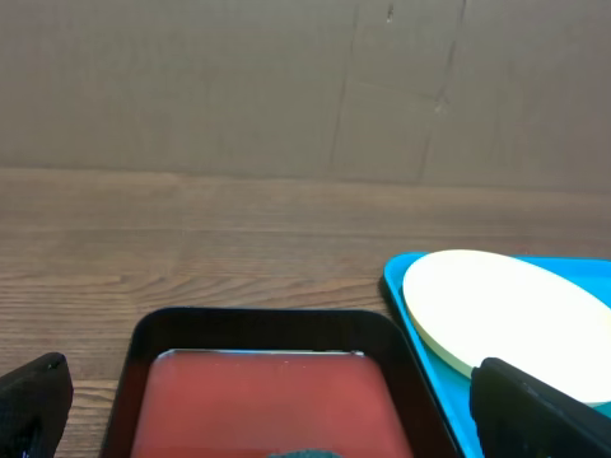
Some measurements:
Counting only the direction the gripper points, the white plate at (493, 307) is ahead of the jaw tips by 9 inches.
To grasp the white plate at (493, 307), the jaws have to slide right.
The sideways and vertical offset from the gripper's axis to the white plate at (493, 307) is 8 inches right and 6 inches down.
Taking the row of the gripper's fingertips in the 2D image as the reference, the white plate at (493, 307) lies above it.
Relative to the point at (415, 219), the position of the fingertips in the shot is lower.
